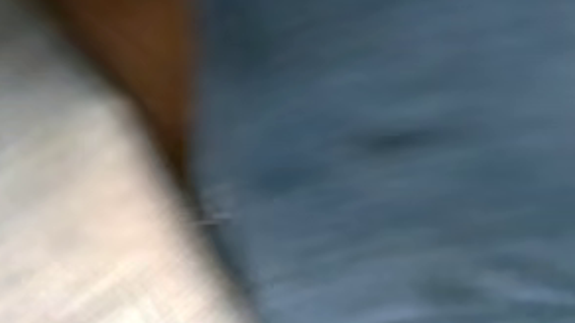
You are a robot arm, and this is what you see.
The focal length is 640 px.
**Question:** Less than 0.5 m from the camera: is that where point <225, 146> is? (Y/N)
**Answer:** Y

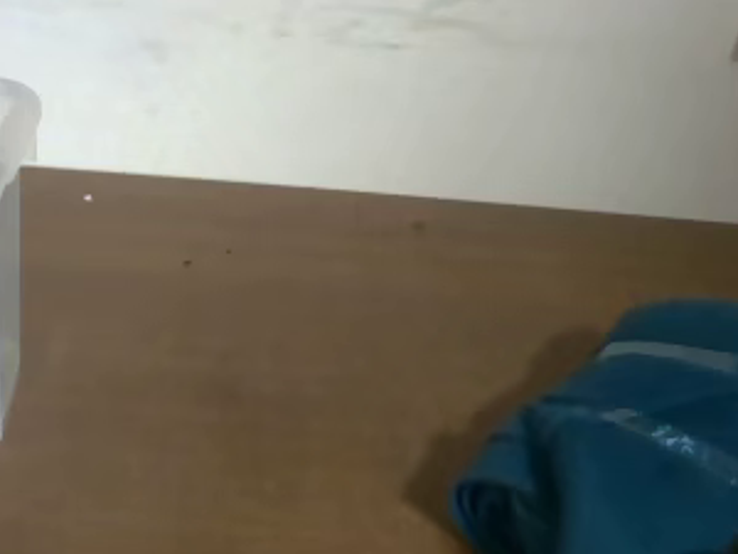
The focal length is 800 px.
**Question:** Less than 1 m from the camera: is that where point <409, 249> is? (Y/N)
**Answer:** Y

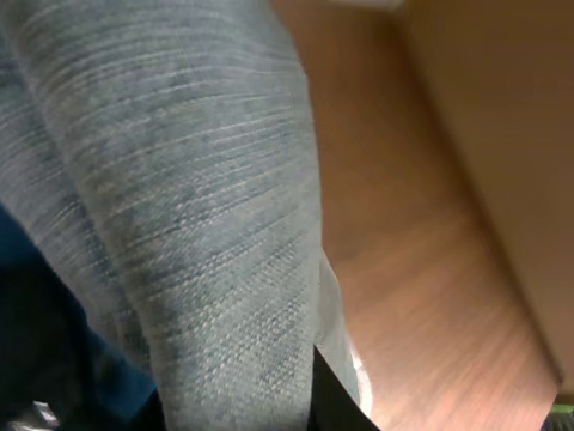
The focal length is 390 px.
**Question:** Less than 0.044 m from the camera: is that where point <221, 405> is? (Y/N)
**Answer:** N

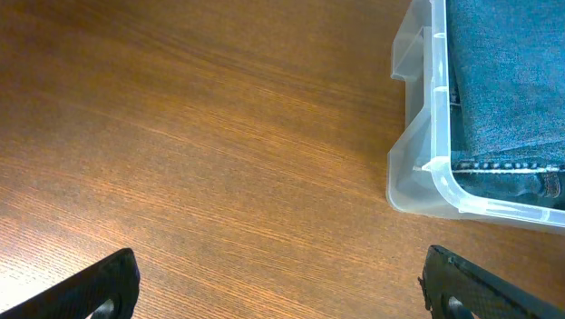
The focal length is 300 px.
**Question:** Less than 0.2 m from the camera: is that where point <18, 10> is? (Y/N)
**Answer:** N

